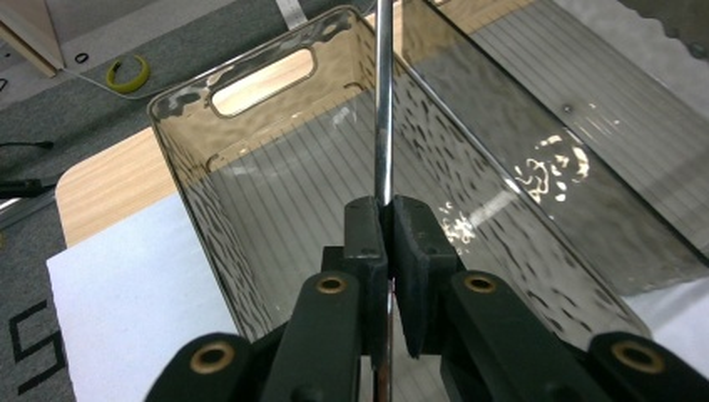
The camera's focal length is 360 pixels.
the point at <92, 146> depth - 48.2 in.
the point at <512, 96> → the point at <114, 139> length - 53.9 in.
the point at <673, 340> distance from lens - 8.5 in.
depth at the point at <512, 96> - 8.6 in.
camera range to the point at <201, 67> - 52.6 in.
